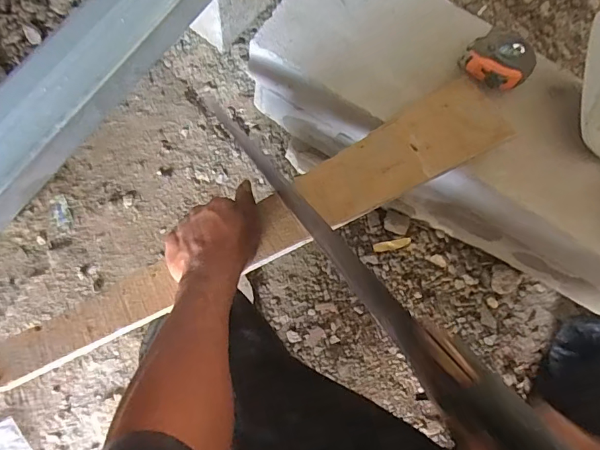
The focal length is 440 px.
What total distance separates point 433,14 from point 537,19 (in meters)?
0.426

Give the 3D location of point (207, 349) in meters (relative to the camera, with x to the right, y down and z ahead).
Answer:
(-0.065, 0.087, 0.302)

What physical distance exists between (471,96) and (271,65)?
23.8cm

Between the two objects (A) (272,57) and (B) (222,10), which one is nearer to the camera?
(A) (272,57)

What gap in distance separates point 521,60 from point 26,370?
617 millimetres

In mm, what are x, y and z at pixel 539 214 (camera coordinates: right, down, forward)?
(270, -12, 523)

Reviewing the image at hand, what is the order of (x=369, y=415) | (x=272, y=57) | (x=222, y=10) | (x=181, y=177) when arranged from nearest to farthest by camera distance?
(x=369, y=415)
(x=272, y=57)
(x=222, y=10)
(x=181, y=177)

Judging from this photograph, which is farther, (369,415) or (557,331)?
(557,331)

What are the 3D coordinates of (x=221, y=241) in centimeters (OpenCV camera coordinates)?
(-7.4, 1.5, 40.5)

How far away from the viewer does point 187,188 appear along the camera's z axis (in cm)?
69.7

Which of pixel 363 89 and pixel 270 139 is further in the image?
pixel 270 139

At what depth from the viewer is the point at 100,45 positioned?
398 millimetres

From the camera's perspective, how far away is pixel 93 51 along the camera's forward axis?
1.298ft

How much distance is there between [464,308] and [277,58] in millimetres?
480

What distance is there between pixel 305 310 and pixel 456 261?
0.253m

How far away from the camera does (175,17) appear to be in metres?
0.375

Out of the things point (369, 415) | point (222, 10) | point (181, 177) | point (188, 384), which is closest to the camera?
point (188, 384)

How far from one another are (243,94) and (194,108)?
0.086m

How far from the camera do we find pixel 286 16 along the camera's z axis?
1.775 ft

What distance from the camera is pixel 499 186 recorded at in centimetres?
52.7

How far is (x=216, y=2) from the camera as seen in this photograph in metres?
0.614

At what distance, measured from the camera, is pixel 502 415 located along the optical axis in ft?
0.870

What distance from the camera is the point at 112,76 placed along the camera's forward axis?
0.354 m
